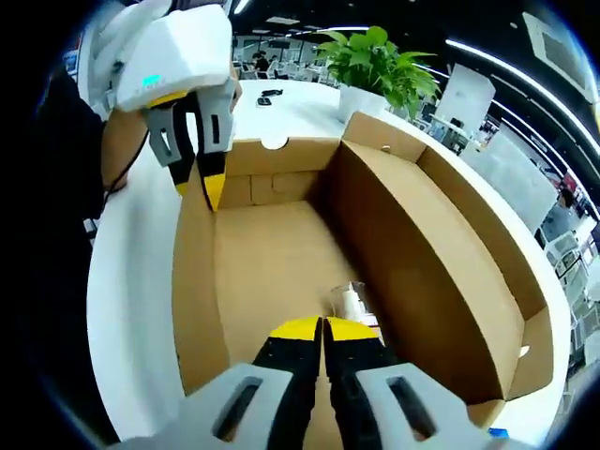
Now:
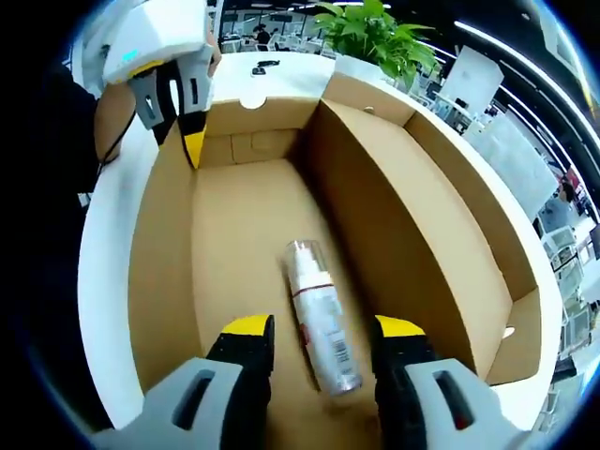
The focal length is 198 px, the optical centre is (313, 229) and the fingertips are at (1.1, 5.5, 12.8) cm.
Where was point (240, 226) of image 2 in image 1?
[267, 272]
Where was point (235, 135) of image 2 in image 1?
[255, 176]
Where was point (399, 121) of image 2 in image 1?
[413, 157]
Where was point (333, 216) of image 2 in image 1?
[358, 258]
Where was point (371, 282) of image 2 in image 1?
[397, 316]
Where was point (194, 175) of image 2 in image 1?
[213, 218]
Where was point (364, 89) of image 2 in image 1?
[382, 129]
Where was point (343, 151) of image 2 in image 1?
[366, 192]
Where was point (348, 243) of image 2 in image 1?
[375, 283]
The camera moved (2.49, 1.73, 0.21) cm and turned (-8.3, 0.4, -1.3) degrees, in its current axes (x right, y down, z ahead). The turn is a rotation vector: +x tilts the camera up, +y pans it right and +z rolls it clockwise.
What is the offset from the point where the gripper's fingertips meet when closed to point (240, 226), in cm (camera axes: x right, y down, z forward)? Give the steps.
Same point in image 1: (267, 272)
Lens distortion: too large to triangulate
Depth by eye ≈ 18.4 cm
Right of the camera ≈ -7.2 cm
Down from the camera ≈ -0.3 cm
Offset = (right, down, depth) - fingertips = (-7.2, -0.3, 18.4) - (1.1, 5.5, 12.8) = (-8.3, -5.8, 5.6) cm
Between the fingers? no
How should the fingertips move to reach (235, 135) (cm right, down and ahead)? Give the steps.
Same point in image 1: (255, 176)
Lens distortion: too large to triangulate
Depth by eye ≈ 19.0 cm
Right of the camera ≈ -8.7 cm
Down from the camera ≈ -10.5 cm
Offset = (right, down, depth) - fingertips = (-8.7, -10.5, 19.0) - (1.1, 5.5, 12.8) = (-9.8, -16.0, 6.2) cm
Between the fingers? no
